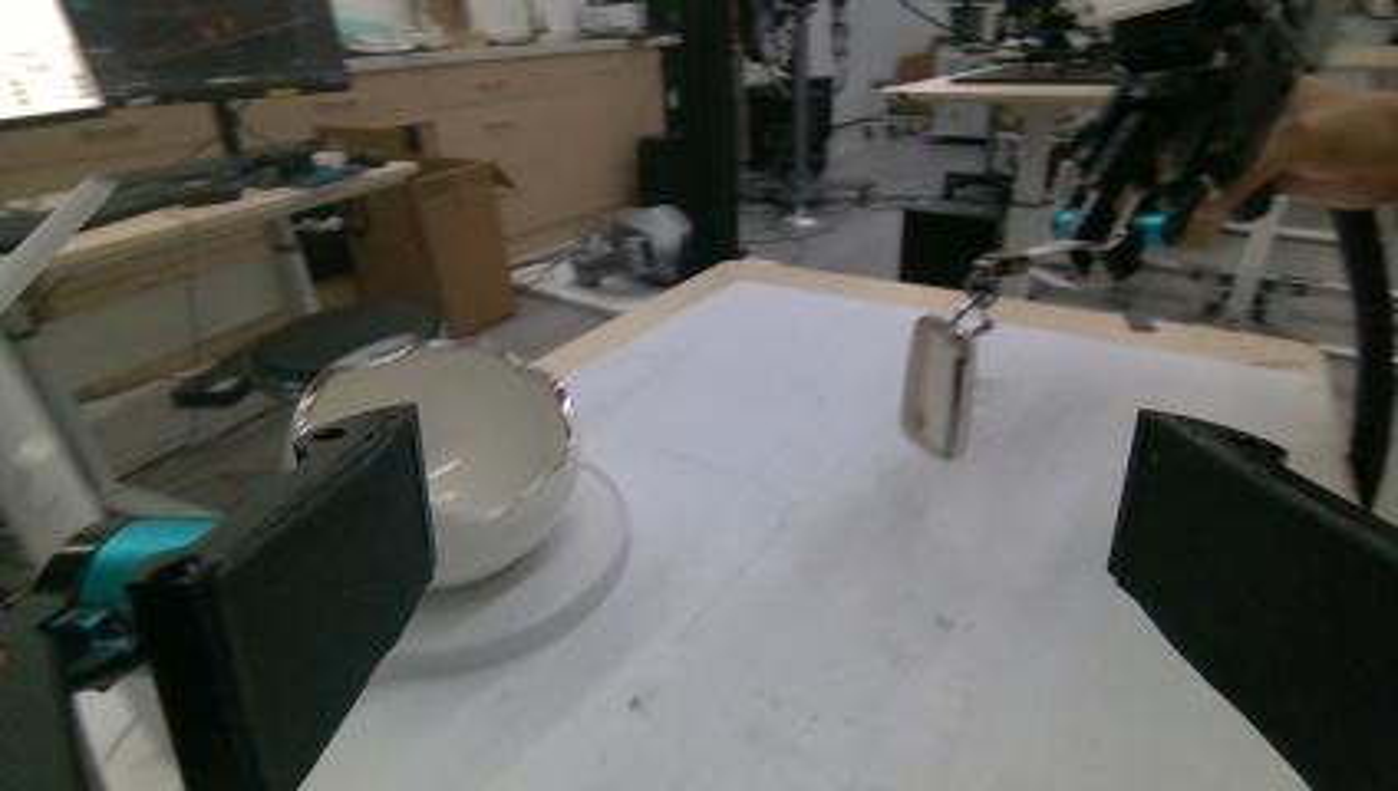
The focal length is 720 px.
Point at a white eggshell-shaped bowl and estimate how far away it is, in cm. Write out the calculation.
Pixel: (496, 420)
Endpoints: (381, 357), (542, 537)
Size in the image = √((542 − 381)² + (537 − 357)²) = 241 px
Real size ≈ 12.1 cm
Distance from the camera = focal length × real size / size in the image = 720 × 12.1 / 241 = 36.1 cm
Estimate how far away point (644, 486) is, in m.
0.443
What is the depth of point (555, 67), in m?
2.833
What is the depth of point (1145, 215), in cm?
37.6
